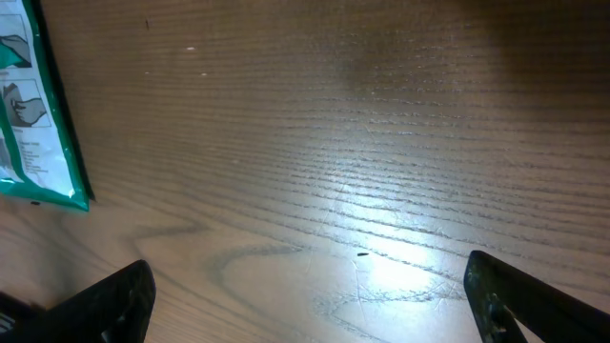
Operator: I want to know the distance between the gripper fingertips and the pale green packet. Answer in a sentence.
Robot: The pale green packet sits 306 millimeters from the gripper's fingertips.
